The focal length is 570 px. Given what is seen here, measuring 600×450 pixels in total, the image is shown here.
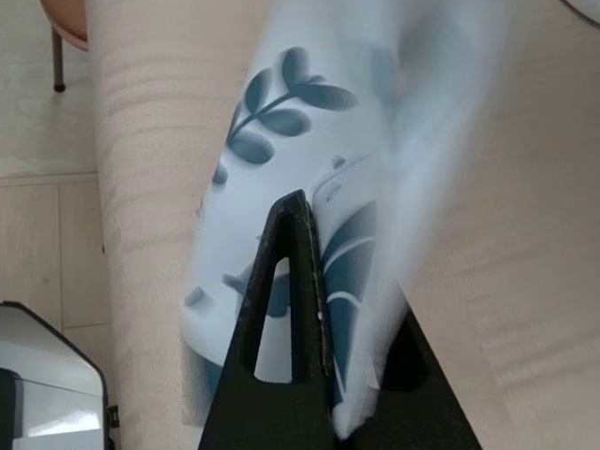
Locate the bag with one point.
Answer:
(315, 114)

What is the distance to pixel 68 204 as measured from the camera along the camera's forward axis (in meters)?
1.083

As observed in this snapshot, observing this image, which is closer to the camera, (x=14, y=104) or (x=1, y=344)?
(x=1, y=344)

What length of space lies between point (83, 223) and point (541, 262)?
0.974m

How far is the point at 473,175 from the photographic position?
26.0 centimetres

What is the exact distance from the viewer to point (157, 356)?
200 mm

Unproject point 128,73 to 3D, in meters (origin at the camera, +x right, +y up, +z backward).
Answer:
(-0.082, 0.072, -0.266)

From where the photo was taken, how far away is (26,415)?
63.3 centimetres

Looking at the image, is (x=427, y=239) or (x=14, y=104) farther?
(x=14, y=104)

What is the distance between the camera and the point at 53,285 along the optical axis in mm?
995

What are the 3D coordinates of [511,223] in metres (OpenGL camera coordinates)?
(0.090, 0.001, -0.251)

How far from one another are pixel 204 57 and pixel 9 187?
3.155ft

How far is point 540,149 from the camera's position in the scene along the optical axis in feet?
0.909

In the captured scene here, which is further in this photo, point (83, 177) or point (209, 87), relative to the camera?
point (83, 177)

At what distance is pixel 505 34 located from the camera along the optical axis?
31.8 cm

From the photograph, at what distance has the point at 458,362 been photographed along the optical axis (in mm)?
212

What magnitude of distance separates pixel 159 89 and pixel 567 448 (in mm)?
219

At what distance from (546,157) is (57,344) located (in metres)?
0.595
